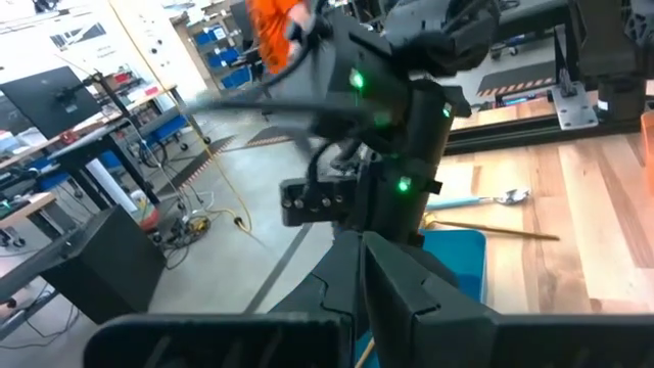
(1) Please report the left/right offset of the blue bin seen at (x=457, y=245) from the gripper. (in mm) Reply in plain English.
Solution: Close to 141 millimetres right.
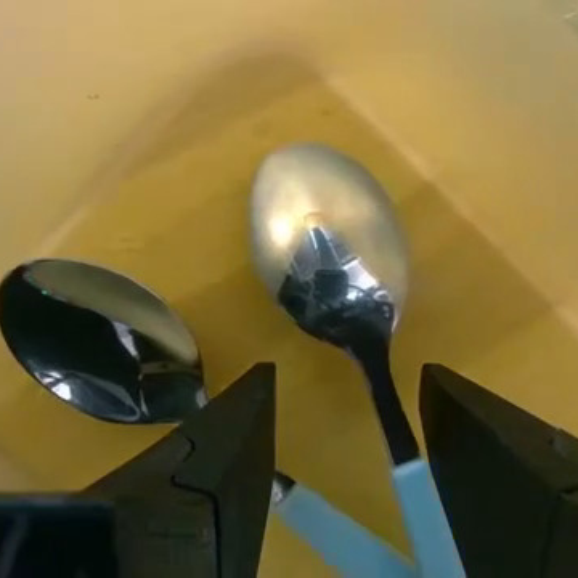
(2) Please report the left/right offset of the yellow rectangular plastic bin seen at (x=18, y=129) from the gripper. (in mm) Reply in plain English.
Solution: Close to 70 millimetres left.
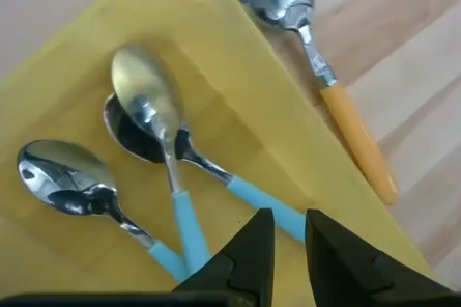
(3) Please report the left/right offset of the light-handled spoon seen at (x=136, y=141) from the gripper. (in mm) Reply in plain English.
Solution: Close to 66 millimetres left.
